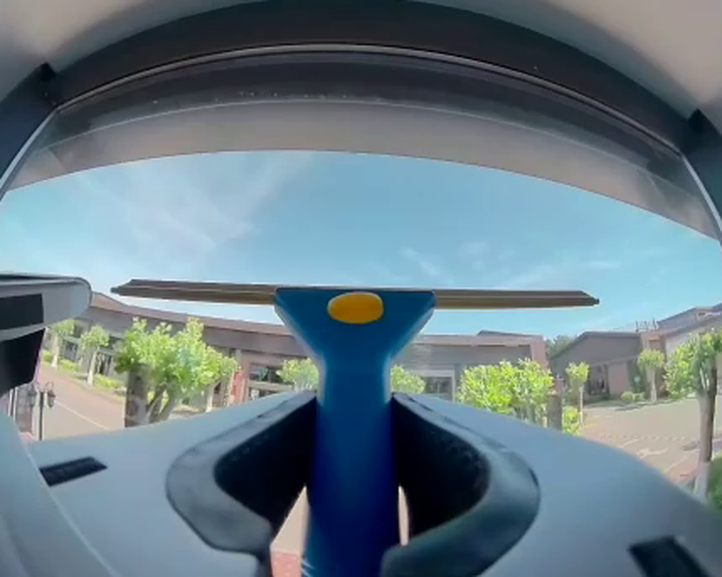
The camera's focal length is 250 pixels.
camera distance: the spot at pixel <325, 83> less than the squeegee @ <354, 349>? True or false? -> false
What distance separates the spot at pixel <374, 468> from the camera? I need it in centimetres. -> about 7.8 cm
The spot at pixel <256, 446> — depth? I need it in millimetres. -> about 63 mm
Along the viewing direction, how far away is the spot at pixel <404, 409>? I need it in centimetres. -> about 9.0 cm
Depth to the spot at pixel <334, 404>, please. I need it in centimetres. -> about 9.0 cm
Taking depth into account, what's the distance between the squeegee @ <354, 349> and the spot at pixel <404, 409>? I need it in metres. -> about 0.031 m
